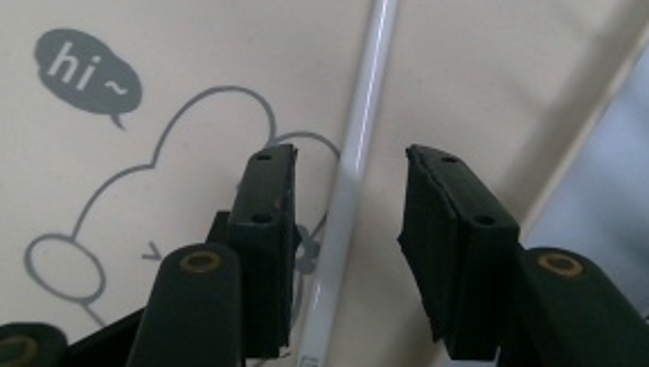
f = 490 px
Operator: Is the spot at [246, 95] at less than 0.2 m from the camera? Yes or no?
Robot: yes
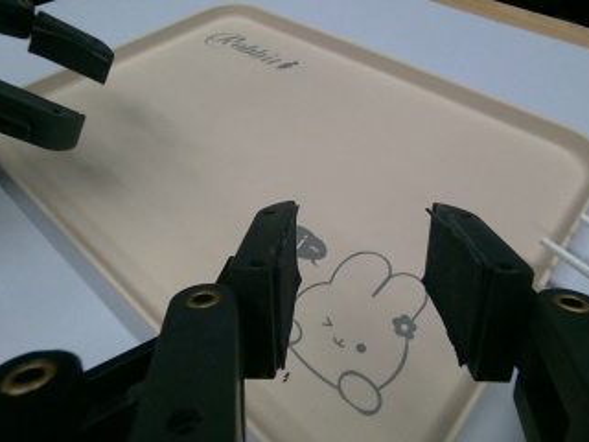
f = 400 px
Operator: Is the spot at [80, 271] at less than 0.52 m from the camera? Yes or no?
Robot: yes
